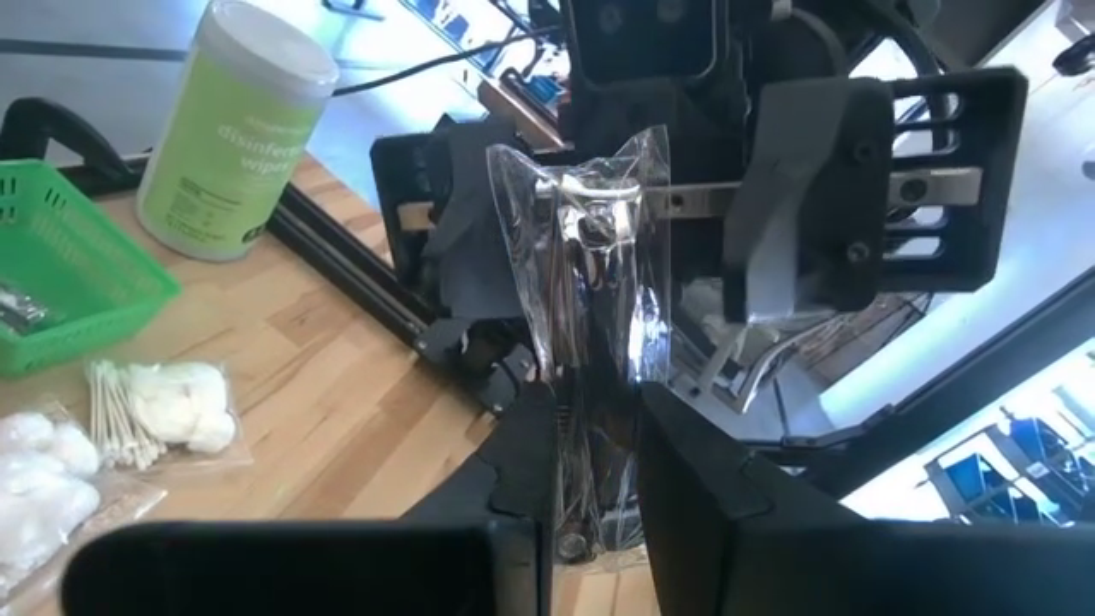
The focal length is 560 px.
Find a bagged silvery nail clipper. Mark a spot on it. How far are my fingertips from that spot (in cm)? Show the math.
Where the fingertips would meet: pixel (602, 410), depth ≈ 11.0 cm
Bagged silvery nail clipper: pixel (584, 230), depth ≈ 9.5 cm
Forward = object depth - fingertip depth = 9.5 - 11.0 = -1.5 cm
Right of the fingertips ≈ -0.4 cm
Down from the fingertips ≈ -3.3 cm
Distance = √(forward² + right² + down²) = √((-1.5)² + (-0.4)² + (-3.3)²) = 3.6 cm
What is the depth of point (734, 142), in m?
0.17
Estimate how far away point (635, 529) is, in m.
0.11
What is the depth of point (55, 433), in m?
0.33
